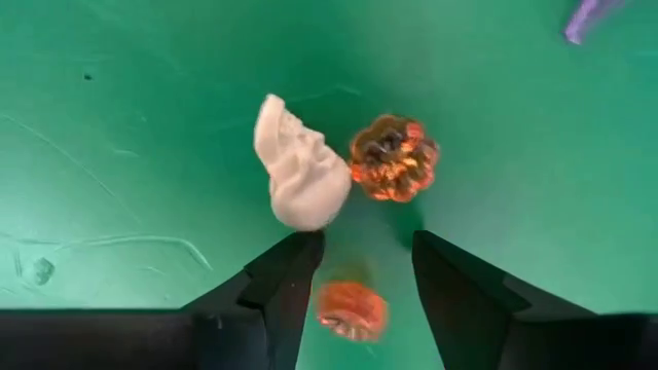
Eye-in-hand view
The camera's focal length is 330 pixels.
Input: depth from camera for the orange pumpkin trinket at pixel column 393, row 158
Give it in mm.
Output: Roughly 93 millimeters.
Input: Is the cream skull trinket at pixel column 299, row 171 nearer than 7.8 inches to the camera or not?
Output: Yes.
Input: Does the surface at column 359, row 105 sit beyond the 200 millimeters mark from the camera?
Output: No.
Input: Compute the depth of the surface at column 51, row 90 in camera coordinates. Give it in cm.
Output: Roughly 8.3 centimeters.
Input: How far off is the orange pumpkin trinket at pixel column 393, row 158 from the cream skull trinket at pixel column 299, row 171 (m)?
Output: Roughly 0.026 meters.
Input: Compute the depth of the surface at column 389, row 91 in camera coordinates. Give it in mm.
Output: Roughly 89 millimeters.
